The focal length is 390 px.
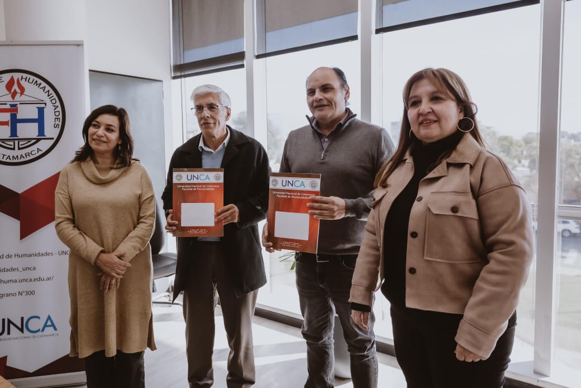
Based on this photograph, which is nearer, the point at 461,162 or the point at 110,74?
the point at 461,162

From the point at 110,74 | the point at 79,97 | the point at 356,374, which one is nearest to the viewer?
the point at 356,374

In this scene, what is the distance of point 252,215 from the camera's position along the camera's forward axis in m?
2.01

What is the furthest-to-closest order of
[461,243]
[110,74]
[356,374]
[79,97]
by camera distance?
[110,74] > [79,97] > [356,374] > [461,243]

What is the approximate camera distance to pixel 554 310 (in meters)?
2.19

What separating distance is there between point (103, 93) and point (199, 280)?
241cm

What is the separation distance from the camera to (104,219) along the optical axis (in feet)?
6.02

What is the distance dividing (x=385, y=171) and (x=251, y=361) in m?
1.39

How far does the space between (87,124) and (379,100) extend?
1916 millimetres

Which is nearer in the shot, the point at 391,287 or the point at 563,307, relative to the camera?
the point at 391,287

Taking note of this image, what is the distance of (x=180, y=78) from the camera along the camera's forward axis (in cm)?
416

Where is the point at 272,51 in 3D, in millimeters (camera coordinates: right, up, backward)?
(-150, 1208, -3344)

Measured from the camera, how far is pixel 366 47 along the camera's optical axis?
276 cm

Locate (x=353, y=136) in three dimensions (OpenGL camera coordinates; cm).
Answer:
(30, 28, -190)

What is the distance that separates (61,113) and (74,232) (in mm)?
946

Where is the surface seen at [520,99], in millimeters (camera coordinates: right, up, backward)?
(1346, 550, -2299)

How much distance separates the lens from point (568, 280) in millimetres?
2211

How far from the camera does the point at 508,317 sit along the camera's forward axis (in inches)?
43.9

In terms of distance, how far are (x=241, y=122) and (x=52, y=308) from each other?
7.12 feet

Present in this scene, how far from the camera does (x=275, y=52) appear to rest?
10.9 feet

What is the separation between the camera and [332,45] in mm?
3018

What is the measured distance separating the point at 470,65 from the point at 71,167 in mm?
2342

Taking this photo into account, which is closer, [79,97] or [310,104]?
[310,104]
